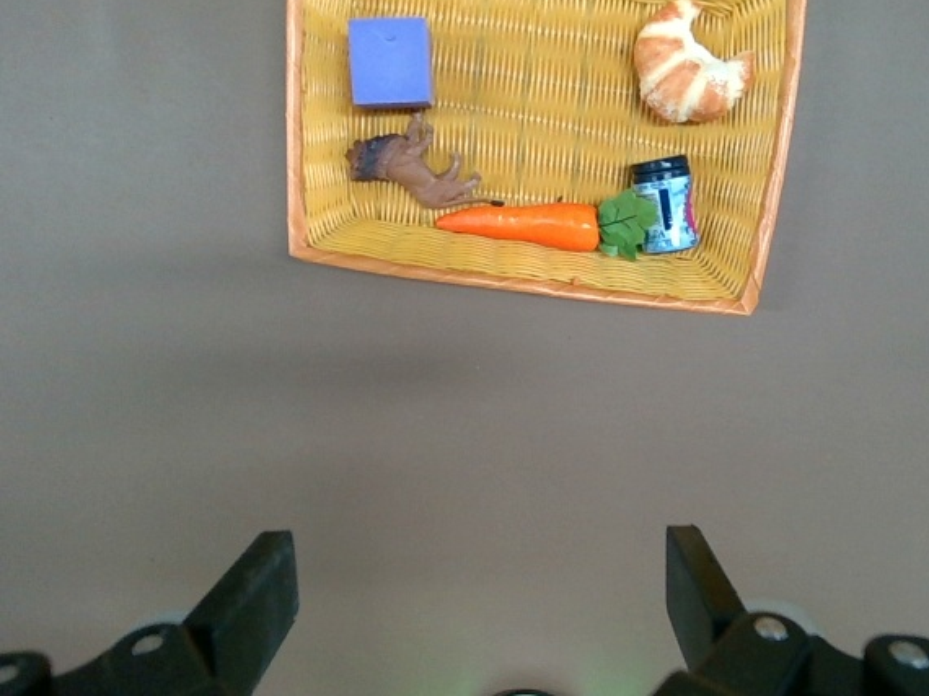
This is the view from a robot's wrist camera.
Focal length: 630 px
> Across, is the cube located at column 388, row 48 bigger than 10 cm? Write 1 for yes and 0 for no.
0
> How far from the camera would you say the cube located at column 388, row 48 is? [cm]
48.2
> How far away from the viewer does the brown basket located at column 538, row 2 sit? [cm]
53.5
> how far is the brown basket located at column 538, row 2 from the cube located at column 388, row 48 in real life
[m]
0.141
